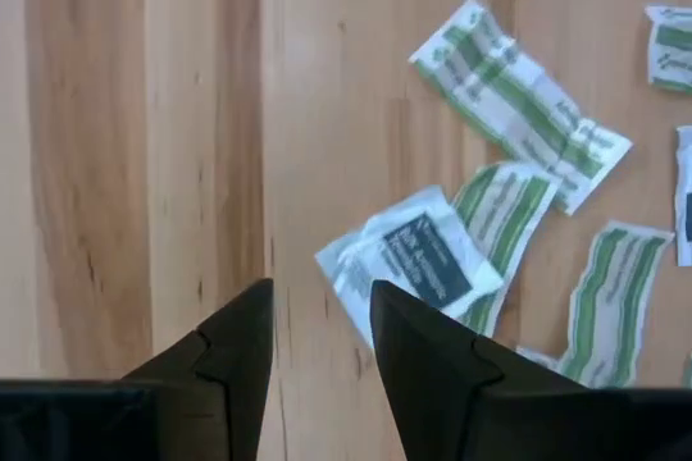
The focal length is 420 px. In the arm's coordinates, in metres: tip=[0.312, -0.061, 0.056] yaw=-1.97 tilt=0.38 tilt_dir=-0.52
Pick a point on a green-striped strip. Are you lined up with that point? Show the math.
Green-striped strip: pixel (506, 219)
Spot straight below the gripper: (308, 286)
Gap right in the picture ~ 0.079 m
Gap up in the picture ~ 0.026 m
Picture right, in the arm's axes = (cos(yaw), sin(yaw)) = (cos(-1.97), sin(-1.97)) = (-0.389, -0.921)
Picture up, in the arm's axes = (-sin(yaw), cos(yaw)) = (0.921, -0.389)
Move = gap right * picture right + gap up * picture up = 0.079 * (-0.389, -0.921) + 0.026 * (0.921, -0.389) = (-0.007, -0.083) m
New position = tip + move = (0.312, -0.061) + (-0.007, -0.083) = (0.305, -0.144) m
Length of the move = sqrt((-0.007)**2 + (-0.083)**2) = 0.083 m
Lined up (within 0.02 m)? 0.083 >= 0.02, so no
